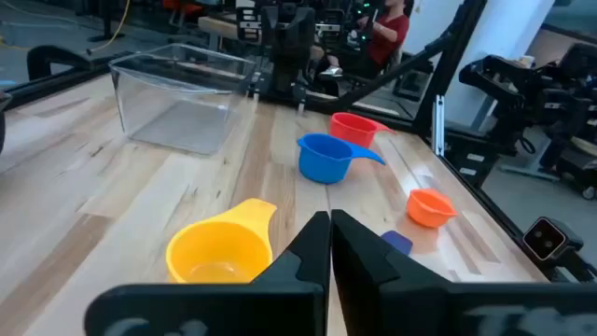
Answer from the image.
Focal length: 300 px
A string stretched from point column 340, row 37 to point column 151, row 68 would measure 31.9 centimetres.
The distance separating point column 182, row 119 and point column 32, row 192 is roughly 17.5 centimetres.
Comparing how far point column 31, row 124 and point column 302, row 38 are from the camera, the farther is point column 302, row 38.
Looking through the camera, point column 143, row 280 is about 24.1 centimetres away.
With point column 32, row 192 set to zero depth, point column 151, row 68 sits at 18.4 centimetres.
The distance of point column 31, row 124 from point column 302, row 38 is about 40.7 centimetres.
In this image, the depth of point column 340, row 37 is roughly 52.7 centimetres.
